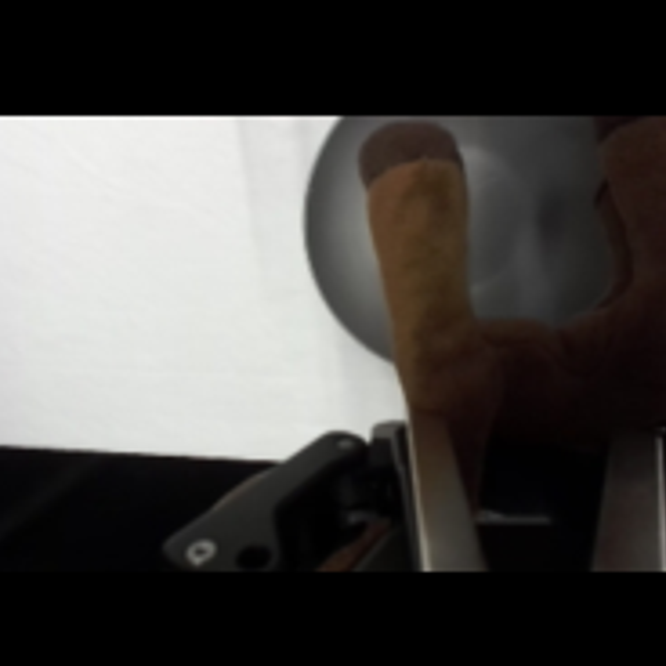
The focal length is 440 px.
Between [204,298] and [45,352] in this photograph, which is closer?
[204,298]

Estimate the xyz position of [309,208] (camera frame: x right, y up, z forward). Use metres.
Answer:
(-0.013, 0.071, 0.251)

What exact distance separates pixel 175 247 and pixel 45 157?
0.128 m

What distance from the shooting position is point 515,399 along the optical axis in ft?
0.387

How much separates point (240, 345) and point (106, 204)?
0.155 meters

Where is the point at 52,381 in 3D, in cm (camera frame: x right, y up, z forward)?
(-28.0, -4.9, 43.9)

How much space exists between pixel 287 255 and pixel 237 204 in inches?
2.06

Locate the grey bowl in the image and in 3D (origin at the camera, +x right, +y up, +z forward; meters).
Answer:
(530, 182), at (0.122, 0.093, 0.272)

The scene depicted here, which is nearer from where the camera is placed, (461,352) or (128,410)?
(461,352)

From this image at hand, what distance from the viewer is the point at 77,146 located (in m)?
0.349

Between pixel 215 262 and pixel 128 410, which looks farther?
pixel 128 410

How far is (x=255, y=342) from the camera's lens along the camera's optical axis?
36.4 cm

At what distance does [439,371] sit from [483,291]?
20.8cm

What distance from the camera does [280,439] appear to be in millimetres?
390

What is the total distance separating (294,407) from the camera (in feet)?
1.231

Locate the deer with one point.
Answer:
(530, 345)

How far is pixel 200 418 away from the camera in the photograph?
1.330ft

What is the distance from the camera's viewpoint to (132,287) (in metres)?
0.378

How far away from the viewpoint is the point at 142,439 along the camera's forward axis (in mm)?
433
